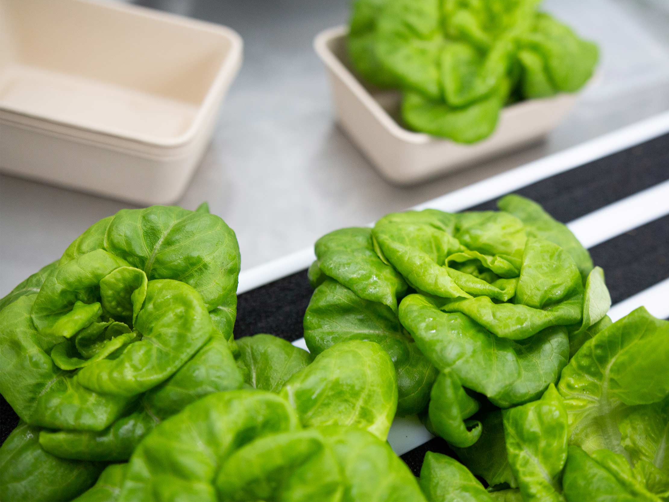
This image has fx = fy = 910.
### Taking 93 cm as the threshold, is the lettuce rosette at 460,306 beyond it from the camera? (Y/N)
N

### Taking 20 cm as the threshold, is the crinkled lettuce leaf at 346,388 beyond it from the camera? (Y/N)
Y

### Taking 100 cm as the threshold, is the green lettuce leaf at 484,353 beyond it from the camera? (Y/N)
N

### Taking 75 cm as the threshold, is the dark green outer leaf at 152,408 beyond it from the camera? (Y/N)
N

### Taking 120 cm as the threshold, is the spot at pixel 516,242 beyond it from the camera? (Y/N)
N

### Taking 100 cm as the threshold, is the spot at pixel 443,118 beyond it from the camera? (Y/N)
N

